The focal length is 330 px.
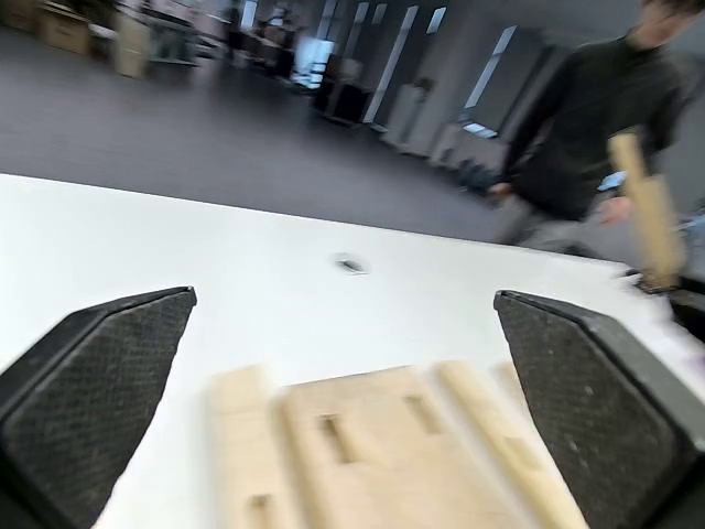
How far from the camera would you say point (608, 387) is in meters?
0.063

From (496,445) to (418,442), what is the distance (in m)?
0.084

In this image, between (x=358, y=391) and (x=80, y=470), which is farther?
(x=358, y=391)

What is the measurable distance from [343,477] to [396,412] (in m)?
0.075

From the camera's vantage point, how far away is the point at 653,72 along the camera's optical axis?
1.065 meters

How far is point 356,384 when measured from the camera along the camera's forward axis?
11.05 inches

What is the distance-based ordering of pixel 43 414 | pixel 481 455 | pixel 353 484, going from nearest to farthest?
pixel 43 414 < pixel 353 484 < pixel 481 455

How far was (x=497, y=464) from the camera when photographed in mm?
289

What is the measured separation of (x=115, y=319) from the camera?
2.59 inches

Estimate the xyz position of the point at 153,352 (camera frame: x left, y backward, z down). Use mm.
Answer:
(45, -77, 16)

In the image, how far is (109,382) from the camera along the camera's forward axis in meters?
0.065

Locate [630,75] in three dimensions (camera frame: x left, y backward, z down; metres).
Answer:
(-0.919, -1.089, -0.679)

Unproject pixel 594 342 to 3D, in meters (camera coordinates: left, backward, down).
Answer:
(-0.046, -0.064, 0.012)

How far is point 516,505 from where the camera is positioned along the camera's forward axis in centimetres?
25.6

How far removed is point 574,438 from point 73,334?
0.098 meters

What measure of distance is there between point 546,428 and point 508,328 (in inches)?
1.01

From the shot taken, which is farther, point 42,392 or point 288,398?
point 288,398

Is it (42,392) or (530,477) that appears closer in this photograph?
(42,392)

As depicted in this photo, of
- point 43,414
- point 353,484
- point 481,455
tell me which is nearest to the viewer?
point 43,414

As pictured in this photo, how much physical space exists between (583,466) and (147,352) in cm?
9.5

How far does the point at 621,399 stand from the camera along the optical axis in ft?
0.201

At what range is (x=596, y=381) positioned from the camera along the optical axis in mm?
64

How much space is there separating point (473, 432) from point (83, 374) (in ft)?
1.049
